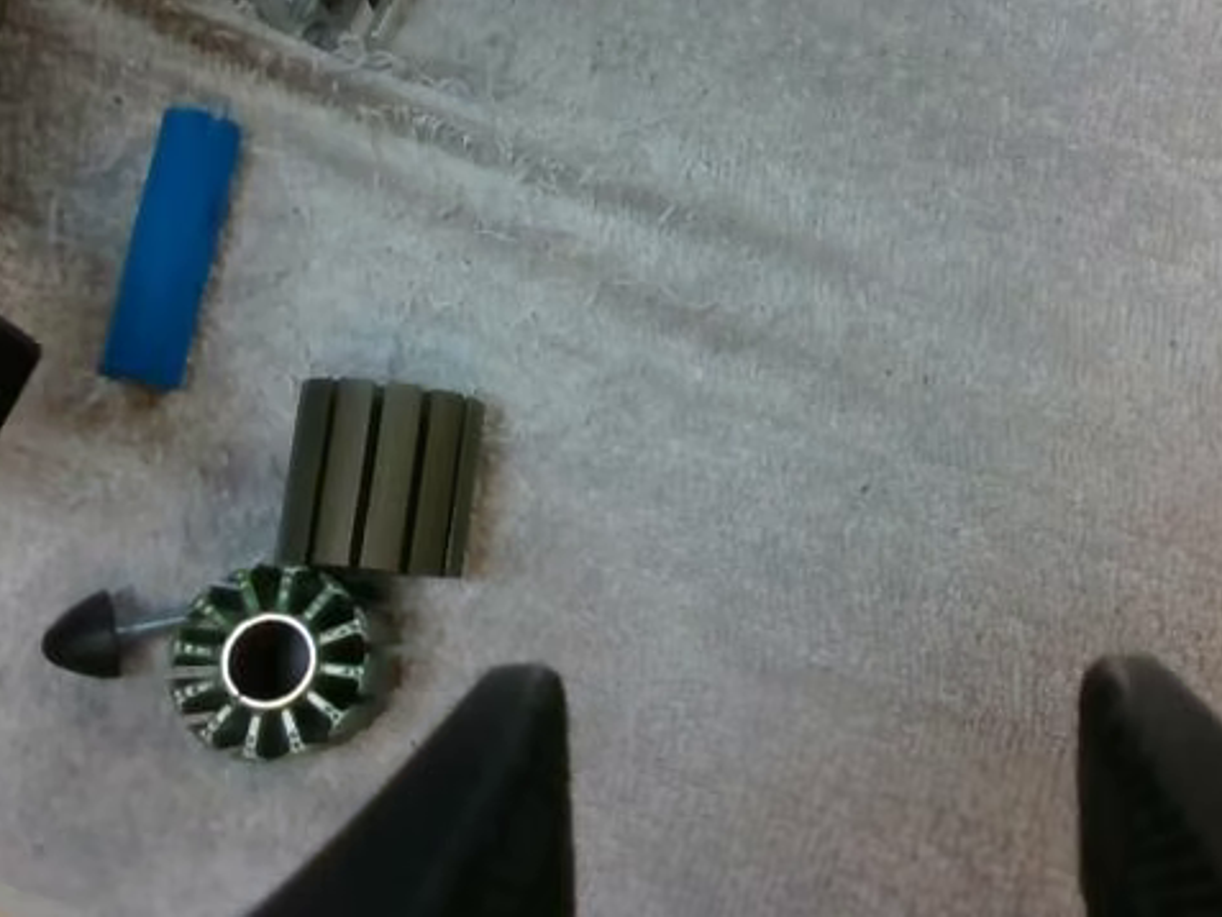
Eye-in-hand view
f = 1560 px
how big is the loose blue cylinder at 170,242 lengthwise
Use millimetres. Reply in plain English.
Measured end to end, the loose blue cylinder at 170,242 is approximately 66 mm.
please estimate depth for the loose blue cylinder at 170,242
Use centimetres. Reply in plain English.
From where the picture was taken, the loose blue cylinder at 170,242 is about 35.8 cm away.
